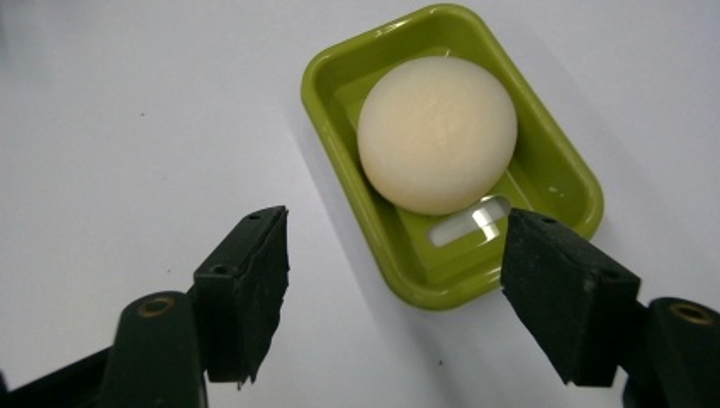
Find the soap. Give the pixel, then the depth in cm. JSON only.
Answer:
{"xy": [438, 131], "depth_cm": 14.6}

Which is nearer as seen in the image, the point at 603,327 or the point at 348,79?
the point at 603,327

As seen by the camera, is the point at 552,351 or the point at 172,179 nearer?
the point at 552,351

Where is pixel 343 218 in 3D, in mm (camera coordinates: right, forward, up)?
(-8, 187, -7)

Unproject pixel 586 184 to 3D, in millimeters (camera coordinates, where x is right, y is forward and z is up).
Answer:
(95, 153, 8)

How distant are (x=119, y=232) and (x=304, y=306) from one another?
4.28 inches

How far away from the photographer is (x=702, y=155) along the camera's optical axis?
0.18m

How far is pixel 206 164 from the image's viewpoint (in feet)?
0.67

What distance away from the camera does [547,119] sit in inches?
6.16

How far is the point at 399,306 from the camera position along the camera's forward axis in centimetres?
17.2

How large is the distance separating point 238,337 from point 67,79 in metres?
0.25

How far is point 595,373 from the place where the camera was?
70mm

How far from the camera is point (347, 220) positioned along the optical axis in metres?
0.19

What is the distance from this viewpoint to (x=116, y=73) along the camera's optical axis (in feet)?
0.75

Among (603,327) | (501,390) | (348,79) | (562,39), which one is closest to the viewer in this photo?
(603,327)

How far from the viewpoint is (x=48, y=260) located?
19.4 centimetres

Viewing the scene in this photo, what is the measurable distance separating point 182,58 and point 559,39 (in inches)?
8.81

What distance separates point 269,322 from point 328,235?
10.3 cm

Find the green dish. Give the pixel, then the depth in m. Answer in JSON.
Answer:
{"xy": [568, 174], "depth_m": 0.158}
